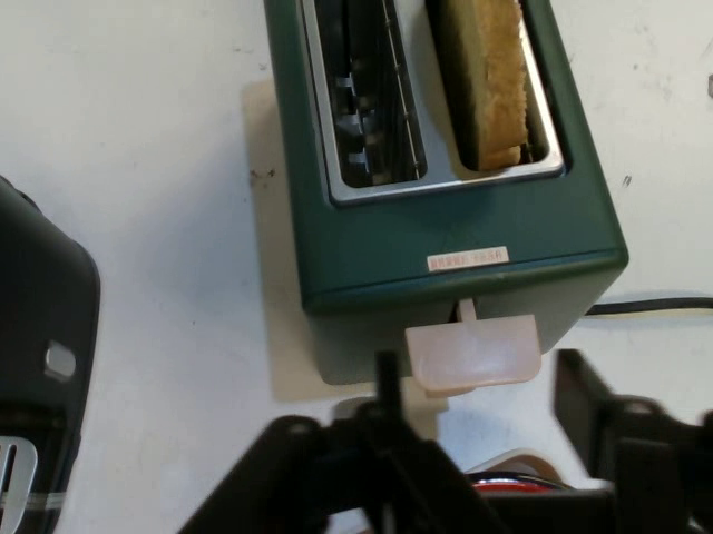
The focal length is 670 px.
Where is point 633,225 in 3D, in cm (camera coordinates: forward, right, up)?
(43.7, 17.8, 2.6)

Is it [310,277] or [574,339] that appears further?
[574,339]

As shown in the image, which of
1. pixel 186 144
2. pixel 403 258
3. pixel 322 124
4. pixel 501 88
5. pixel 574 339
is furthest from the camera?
pixel 186 144

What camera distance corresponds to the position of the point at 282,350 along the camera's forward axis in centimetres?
41.8

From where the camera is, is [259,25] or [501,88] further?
[259,25]

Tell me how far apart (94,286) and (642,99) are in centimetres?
38.5

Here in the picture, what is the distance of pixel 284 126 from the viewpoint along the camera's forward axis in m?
0.285

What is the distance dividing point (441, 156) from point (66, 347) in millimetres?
246

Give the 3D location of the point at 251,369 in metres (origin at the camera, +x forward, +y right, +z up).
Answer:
(0.415, -0.065, -0.064)

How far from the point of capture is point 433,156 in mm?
269

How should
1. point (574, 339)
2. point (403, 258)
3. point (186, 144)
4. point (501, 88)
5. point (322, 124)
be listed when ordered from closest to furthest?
point (501, 88) < point (403, 258) < point (322, 124) < point (574, 339) < point (186, 144)

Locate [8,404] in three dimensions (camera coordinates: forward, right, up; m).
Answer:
(0.331, -0.170, -0.068)

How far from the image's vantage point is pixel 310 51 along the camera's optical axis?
299 millimetres

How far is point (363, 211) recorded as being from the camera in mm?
263

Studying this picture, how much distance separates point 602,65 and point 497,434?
27.0 centimetres

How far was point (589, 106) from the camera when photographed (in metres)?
0.468

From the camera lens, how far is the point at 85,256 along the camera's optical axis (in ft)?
1.411

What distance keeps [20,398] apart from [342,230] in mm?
198

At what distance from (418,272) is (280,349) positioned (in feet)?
0.615

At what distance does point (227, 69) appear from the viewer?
0.490m

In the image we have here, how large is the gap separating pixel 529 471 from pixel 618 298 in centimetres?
12.1

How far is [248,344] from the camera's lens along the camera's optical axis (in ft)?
1.380

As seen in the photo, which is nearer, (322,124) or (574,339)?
(322,124)
